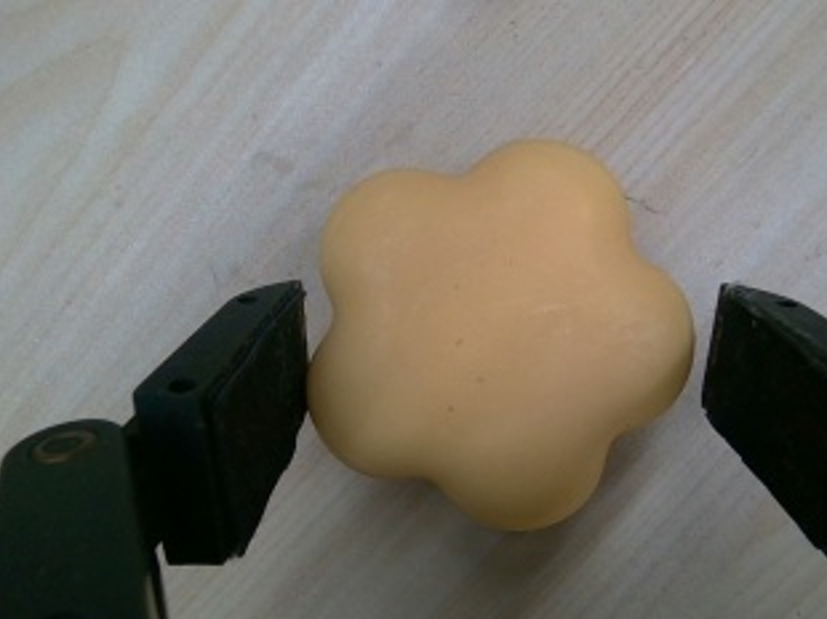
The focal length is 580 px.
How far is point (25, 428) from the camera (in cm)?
12.2
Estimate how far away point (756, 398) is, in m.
0.086
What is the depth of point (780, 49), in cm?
12.3
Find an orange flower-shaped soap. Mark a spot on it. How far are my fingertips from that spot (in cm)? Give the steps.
Where the fingertips would meet: at (521, 330), depth ≈ 11.2 cm
Orange flower-shaped soap: at (505, 350), depth ≈ 7.9 cm
Forward = object depth - fingertip depth = 7.9 - 11.2 = -3.3 cm
Right of the fingertips ≈ -0.5 cm
Down from the fingertips ≈ 0.2 cm
Total distance = √(forward² + right² + down²) = √((-3.3)² + (-0.5)² + 0.2²) = 3.3 cm
